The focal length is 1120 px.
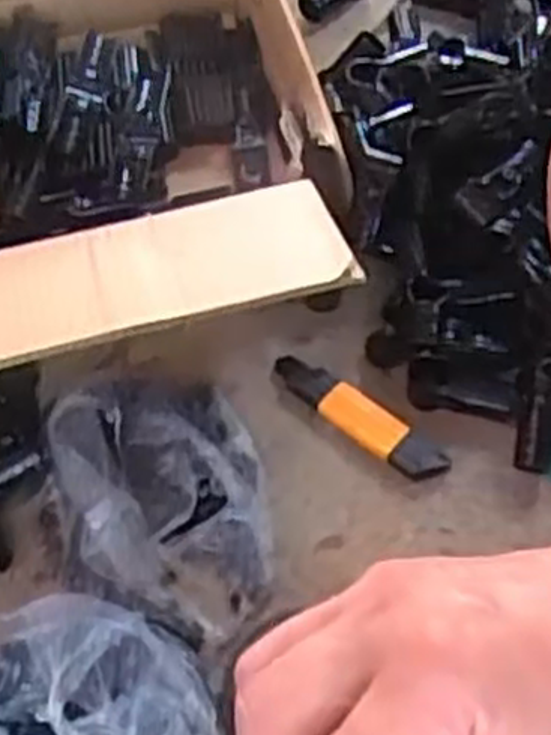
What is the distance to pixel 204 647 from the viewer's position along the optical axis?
774 mm

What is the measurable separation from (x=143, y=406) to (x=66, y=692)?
0.224m

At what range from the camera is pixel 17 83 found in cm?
97.4

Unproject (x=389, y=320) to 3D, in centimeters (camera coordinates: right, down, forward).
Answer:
(8.7, -3.6, 85.8)

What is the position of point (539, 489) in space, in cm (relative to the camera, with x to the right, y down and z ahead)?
(19.0, 8.6, 81.9)

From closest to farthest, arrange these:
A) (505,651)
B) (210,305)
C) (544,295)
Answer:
(505,651), (210,305), (544,295)

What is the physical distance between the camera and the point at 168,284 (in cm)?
75.1

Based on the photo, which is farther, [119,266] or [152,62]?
[152,62]

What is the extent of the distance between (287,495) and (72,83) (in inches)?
16.39

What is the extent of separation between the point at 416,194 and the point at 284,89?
16.3 cm

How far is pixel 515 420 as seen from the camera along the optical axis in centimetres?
83.7

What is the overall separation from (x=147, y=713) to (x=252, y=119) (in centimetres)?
50.3

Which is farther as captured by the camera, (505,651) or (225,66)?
(225,66)

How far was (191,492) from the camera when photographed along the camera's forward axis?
808mm

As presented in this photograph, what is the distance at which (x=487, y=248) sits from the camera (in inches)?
32.82

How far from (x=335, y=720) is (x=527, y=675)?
5.6 cm

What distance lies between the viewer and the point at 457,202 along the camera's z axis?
0.844 meters

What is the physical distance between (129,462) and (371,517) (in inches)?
7.27

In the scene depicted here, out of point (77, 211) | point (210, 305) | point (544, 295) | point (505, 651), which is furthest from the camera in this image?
point (77, 211)

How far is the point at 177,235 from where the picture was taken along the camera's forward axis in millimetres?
806

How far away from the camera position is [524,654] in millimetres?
316

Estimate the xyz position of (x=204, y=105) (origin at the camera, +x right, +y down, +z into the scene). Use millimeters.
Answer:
(-62, -231, 972)

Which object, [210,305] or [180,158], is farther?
[180,158]
